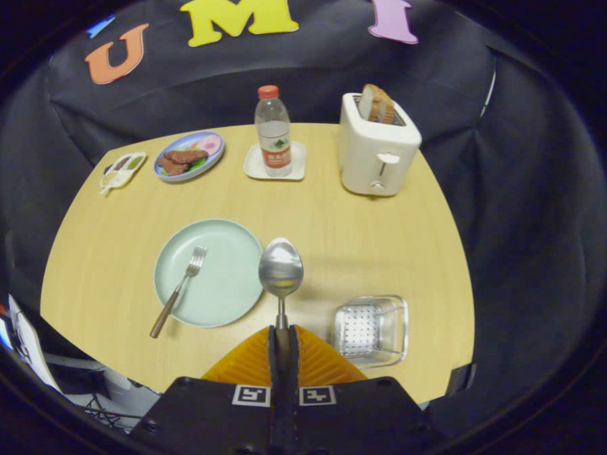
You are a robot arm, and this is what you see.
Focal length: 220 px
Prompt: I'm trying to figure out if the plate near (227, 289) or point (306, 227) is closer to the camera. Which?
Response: The plate near (227, 289).

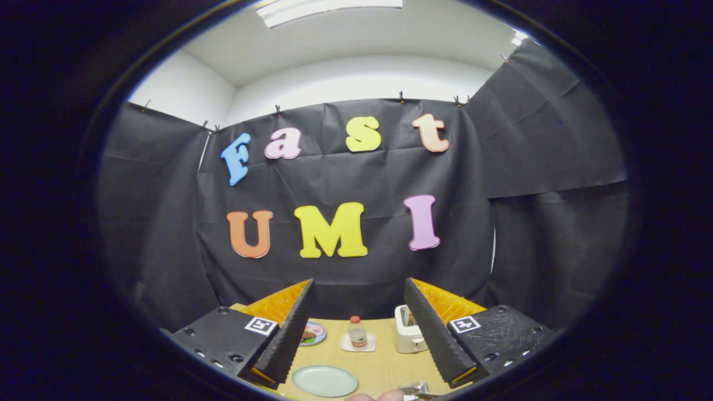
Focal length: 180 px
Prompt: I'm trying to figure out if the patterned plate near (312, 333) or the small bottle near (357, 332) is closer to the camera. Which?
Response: The small bottle.

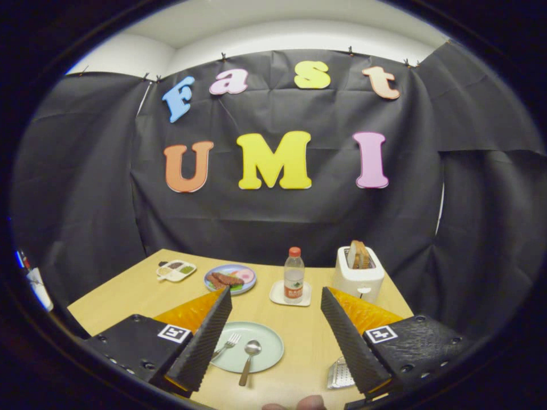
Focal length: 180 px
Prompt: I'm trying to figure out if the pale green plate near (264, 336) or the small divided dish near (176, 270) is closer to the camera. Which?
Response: The pale green plate.

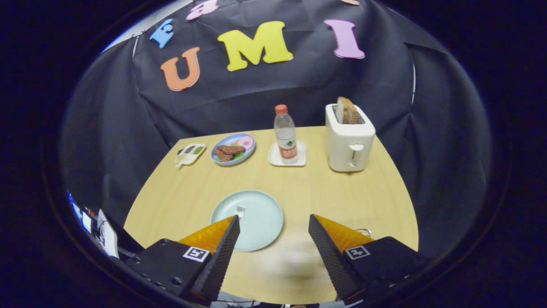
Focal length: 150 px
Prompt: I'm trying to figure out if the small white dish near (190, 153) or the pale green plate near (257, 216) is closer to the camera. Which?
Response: The pale green plate.

